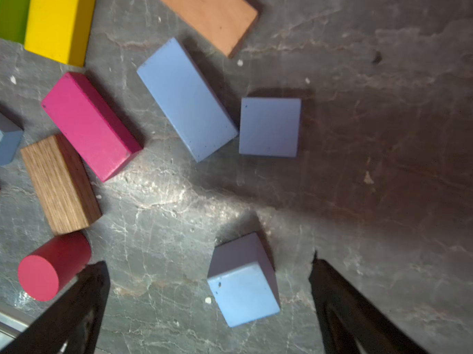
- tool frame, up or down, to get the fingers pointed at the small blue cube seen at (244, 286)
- down
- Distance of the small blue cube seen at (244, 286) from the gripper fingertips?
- ~3.7 centimeters
